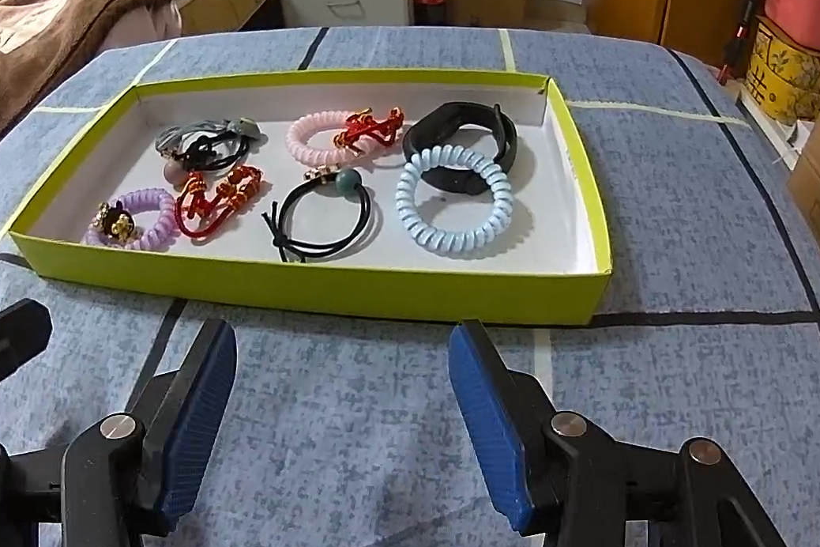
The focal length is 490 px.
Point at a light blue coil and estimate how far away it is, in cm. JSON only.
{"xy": [449, 243], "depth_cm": 20.6}
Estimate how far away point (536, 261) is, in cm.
20.1
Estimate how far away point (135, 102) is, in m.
0.316
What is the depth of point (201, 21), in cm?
103.5
